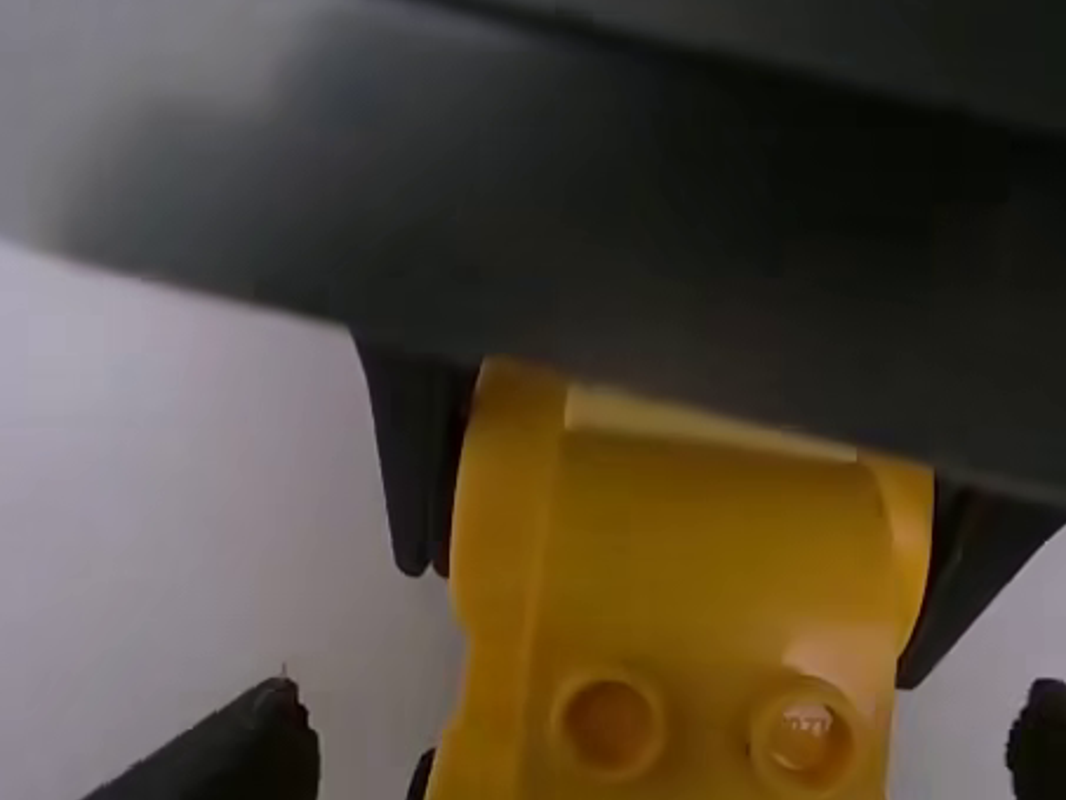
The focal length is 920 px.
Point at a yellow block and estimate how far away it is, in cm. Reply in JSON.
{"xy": [690, 608], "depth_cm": 8.4}
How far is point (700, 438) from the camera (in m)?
0.094
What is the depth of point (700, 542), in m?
0.087
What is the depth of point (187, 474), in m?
0.134
